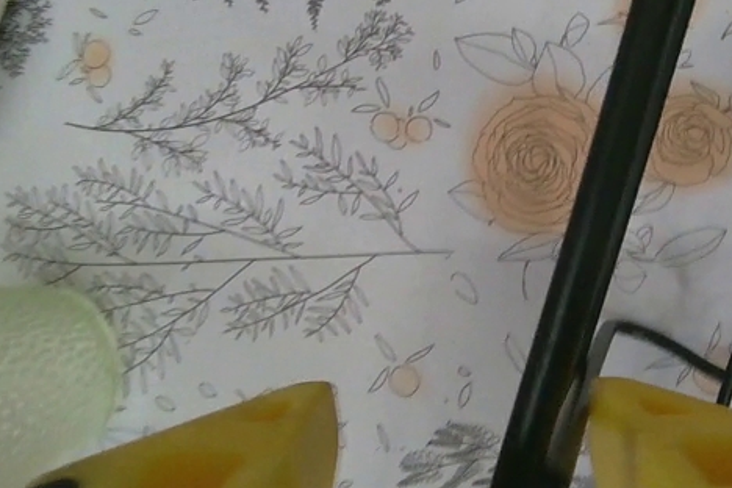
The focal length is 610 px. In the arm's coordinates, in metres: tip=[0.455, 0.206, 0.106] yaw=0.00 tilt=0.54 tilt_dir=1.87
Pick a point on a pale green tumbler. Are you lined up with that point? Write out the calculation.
Pale green tumbler: pixel (35, 362)
Spot straight below the gripper: (511, 318)
Error right in the picture ≈ -0.125 m
Error up in the picture ≈ -0.008 m
Picture right, in the arm's axes = (cos(yaw), sin(yaw)) = (cos(0.00), sin(0.00)) = (1.000, 0.000)
Picture up, in the arm's axes = (-sin(yaw), cos(yaw)) = (0.000, 1.000)
Move = error right * picture right + error up * picture up = -0.125 * (1.000, 0.000) + (-0.008) * (0.000, 1.000) = (-0.125, -0.008) m
Target = tip + move = (0.455, 0.206) + (-0.125, -0.008) = (0.330, 0.198) m
Length of the move = sqrt((-0.125)^2 + (-0.008)^2) = 0.125 m
Lined up (within 0.02 m)? 0.125 >= 0.02, so no
